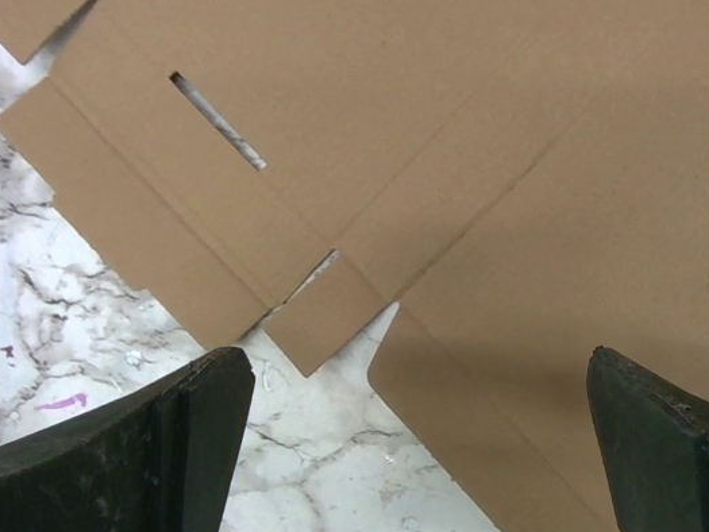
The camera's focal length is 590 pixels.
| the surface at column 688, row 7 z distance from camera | 0.178 m |
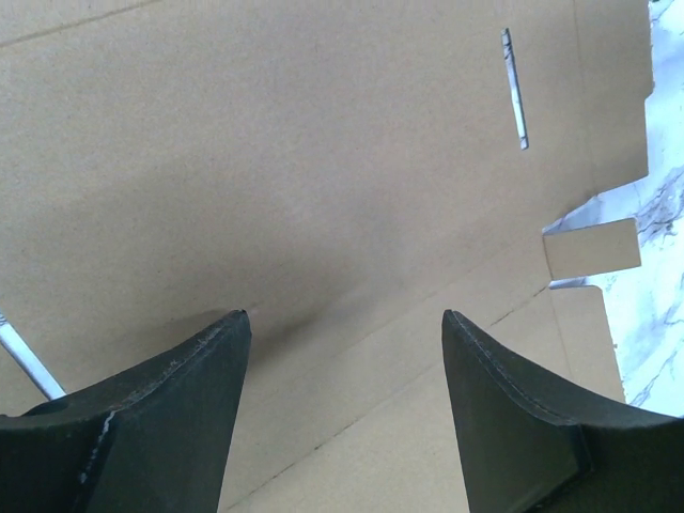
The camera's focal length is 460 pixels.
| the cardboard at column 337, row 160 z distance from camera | 0.163 m |
